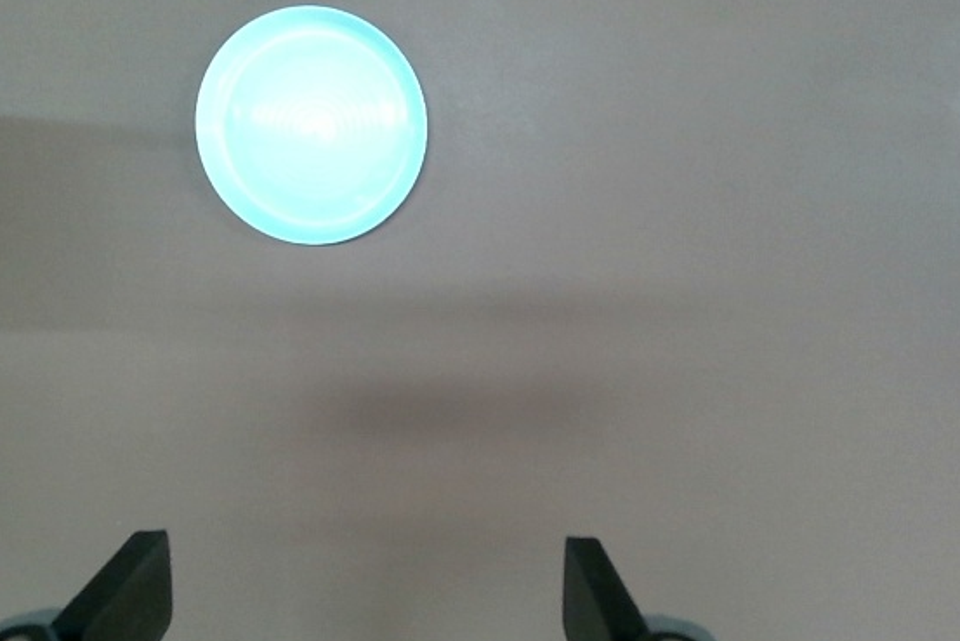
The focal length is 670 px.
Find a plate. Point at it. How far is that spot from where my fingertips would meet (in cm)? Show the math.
Where the fingertips would meet: pixel (373, 553), depth ≈ 16.4 cm
Plate: pixel (311, 124), depth ≈ 55.0 cm
Ahead = object depth - fingertip depth = 55.0 - 16.4 = 38.6 cm
Right of the fingertips ≈ -7.6 cm
Down from the fingertips ≈ -21.0 cm
Distance = √(ahead² + right² + down²) = √(38.6² + (-7.6)² + (-21.0)²) = 44.6 cm
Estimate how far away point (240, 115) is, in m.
0.548
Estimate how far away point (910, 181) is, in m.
0.552
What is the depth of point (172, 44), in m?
0.542
